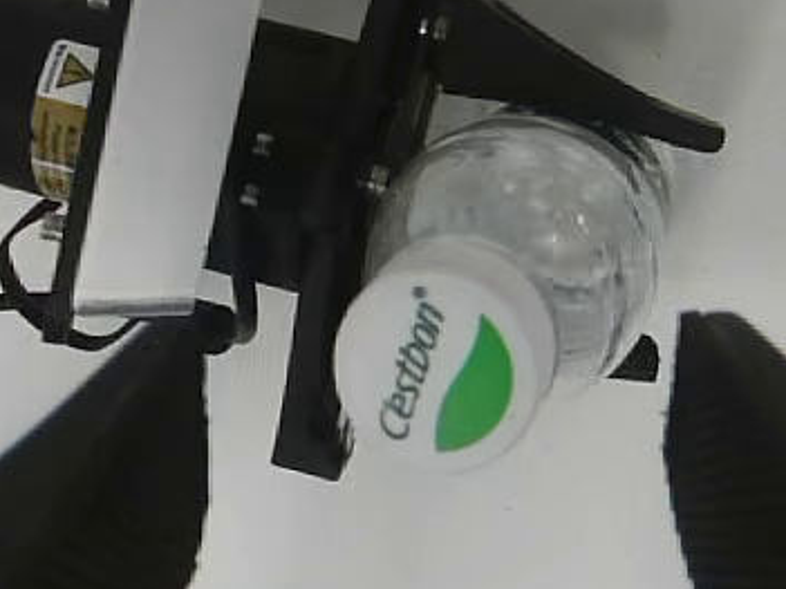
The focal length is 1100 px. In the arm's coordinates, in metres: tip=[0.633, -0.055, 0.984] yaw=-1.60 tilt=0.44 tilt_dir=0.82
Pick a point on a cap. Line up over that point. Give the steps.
Cap: at (446, 375)
Where the gripper would land: (499, 333)
Gap right in the picture ≈ -0.007 m
Gap up in the picture ≈ -0.006 m
Picture right, in the arm's axes = (cos(yaw), sin(yaw)) = (cos(-1.60), sin(-1.60)) = (-0.029, -1.000)
Picture up, in the arm's axes = (-sin(yaw), cos(yaw)) = (1.000, -0.029)
Move = gap right × picture right + gap up × picture up = -0.007 × (-0.029, -1.000) + (-0.006) × (1.000, -0.029) = (-0.006, 0.007) m
Target = tip + move = (0.633, -0.055) + (-0.006, 0.007) = (0.627, -0.048) m
Distance to move = √((-0.006)² + 0.007²) = 0.009 m
Lined up before the move (within 0.02 m)? 0.009 < 0.02, so yes
